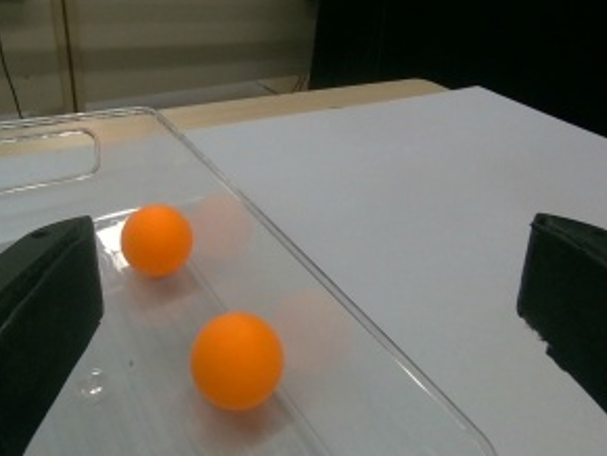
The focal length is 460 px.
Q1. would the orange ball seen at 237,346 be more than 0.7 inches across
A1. Yes

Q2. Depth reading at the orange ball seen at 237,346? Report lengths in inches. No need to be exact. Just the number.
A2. 7

